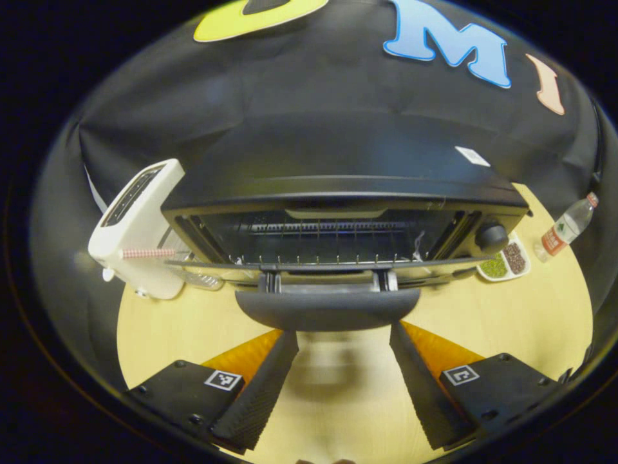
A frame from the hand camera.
Input: What depth does the camera see point x=186, y=342 at, in millimetres?
Output: 178 millimetres.
Input: For this image, determine the depth of point x=212, y=324. Measure in millimetres.
Output: 196 millimetres.
Input: So how far is point x=186, y=342 from point x=263, y=340, in millimetres?
Output: 164 millimetres.
Input: Which is nearer in depth, point x=436, y=371 or point x=263, y=340?
Output: Point x=436, y=371.
